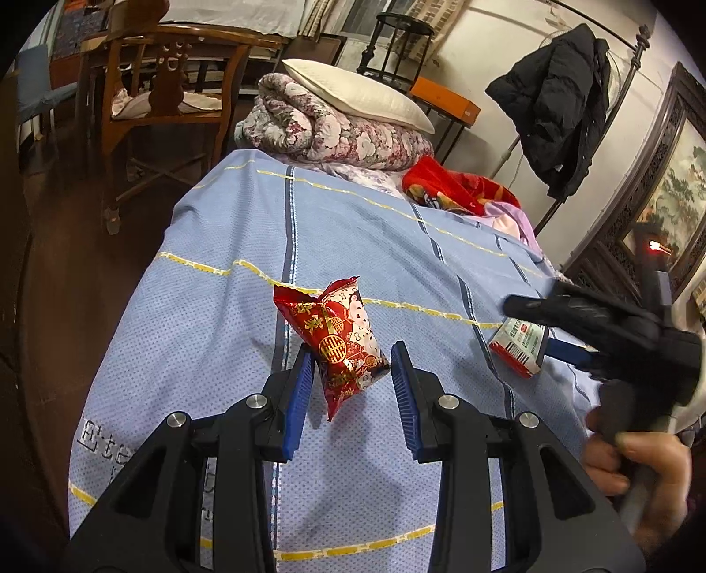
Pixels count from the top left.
Prompt: How far does the camera sit from point x=328, y=160? I need it in inches.
Response: 30.5

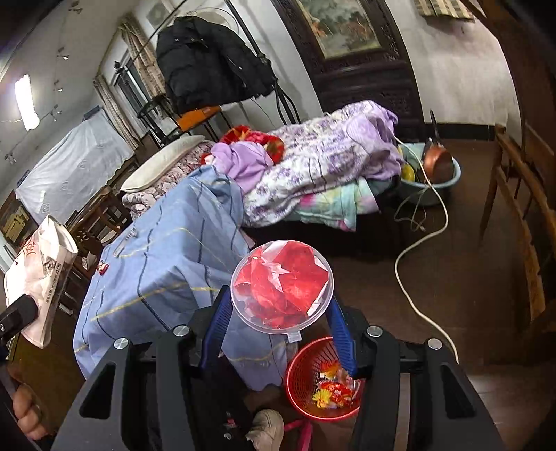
Prompt: How far does the camera sit from point x=234, y=177? I need it in inches.
Response: 29.7

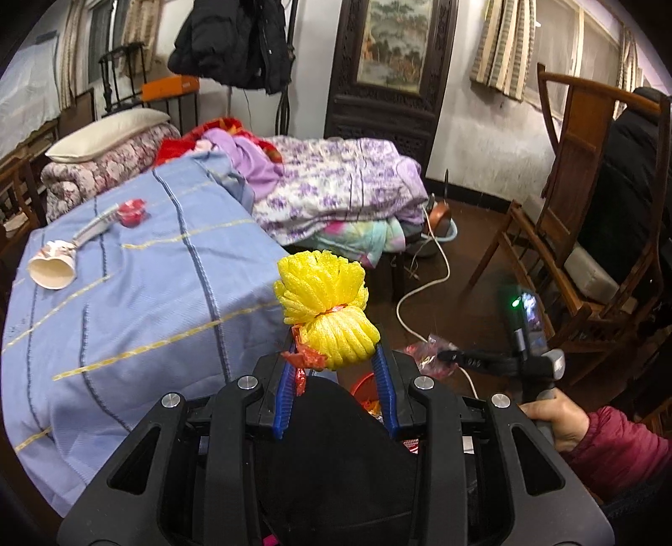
Prompt: How far does the camera sit from point x=408, y=84? I need it in inches.
Response: 41.2

